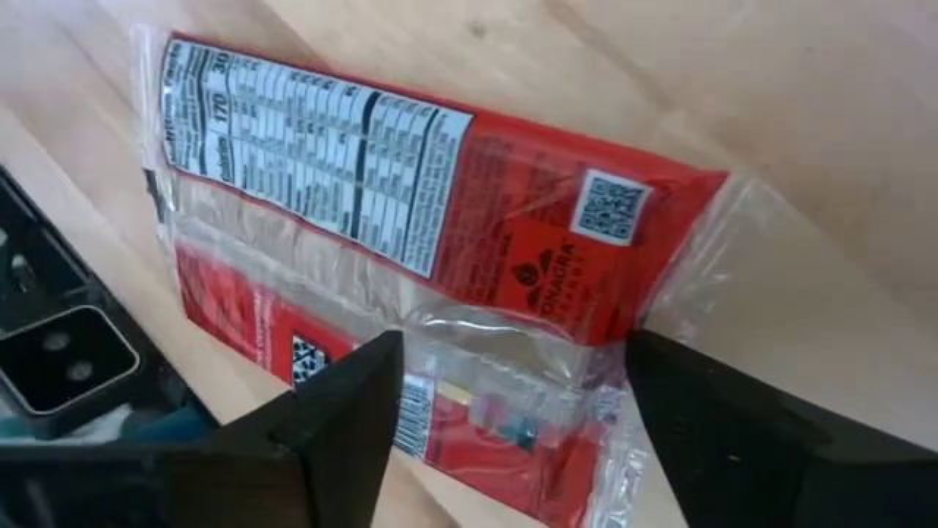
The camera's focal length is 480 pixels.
In which direction and by how much should the end effector translate sideways to align with the near-edge bag @ (425, 279)? Reply in plain English.
Roughly 21 mm left for the near-edge bag @ (425, 279).

In the tool frame, what's the up-or-down component of the offset to the near-edge bag @ (425, 279) from the tool axis? Reply in plain English.
The near-edge bag @ (425, 279) is 15 mm up.

